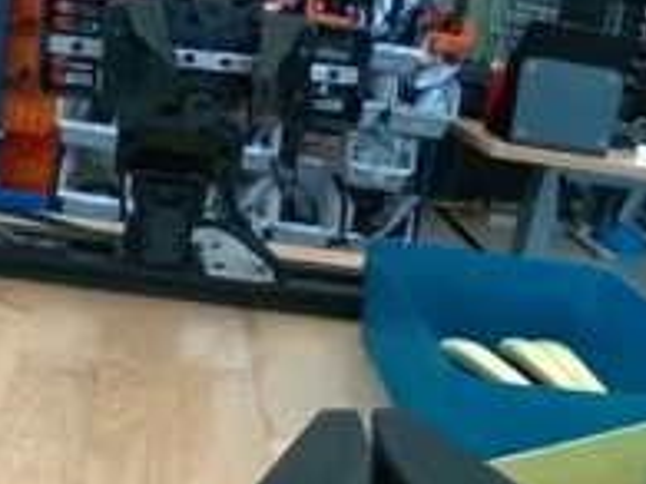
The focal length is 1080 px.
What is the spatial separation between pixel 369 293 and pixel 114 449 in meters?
0.260

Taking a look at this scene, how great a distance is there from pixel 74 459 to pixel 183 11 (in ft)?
0.804

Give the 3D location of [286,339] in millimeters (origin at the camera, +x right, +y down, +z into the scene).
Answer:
(-26, 66, 719)

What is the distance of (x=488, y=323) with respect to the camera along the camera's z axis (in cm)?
76.0

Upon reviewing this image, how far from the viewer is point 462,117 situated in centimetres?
246.0

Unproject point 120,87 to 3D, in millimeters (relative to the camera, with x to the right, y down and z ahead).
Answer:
(-112, -84, 583)

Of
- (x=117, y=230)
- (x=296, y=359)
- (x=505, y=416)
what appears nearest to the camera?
(x=505, y=416)

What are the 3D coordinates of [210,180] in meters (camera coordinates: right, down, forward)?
(-0.081, -0.043, 0.752)

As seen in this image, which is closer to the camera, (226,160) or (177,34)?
(177,34)

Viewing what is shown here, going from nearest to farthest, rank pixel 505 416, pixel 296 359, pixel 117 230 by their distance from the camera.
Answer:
1. pixel 505 416
2. pixel 296 359
3. pixel 117 230

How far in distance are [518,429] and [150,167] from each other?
337 millimetres

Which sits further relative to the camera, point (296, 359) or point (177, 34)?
point (296, 359)

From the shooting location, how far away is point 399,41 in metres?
2.392

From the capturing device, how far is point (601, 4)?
479.1cm

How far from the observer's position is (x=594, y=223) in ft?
12.408

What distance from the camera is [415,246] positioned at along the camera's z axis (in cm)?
75.1

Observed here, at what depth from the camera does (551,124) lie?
2418mm

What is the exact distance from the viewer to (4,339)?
2.058 ft

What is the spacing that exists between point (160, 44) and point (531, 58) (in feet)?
6.326

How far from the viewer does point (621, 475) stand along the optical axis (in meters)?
0.489

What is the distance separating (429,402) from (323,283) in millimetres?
240

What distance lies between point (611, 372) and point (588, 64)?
5.999 ft
